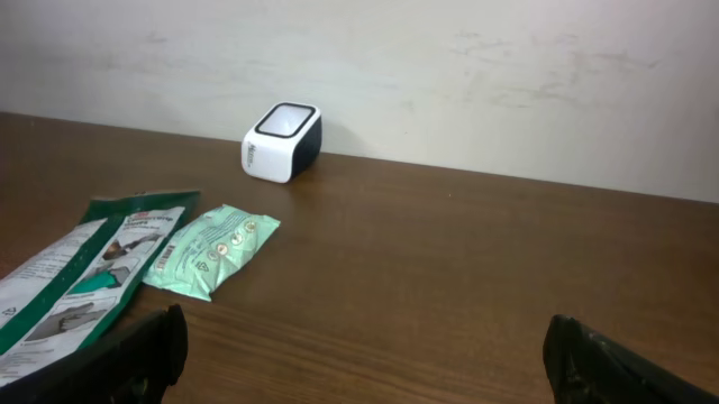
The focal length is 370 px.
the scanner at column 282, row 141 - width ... 11.8 centimetres.
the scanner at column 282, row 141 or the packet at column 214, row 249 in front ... The packet.
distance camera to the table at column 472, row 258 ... 40.5 centimetres.
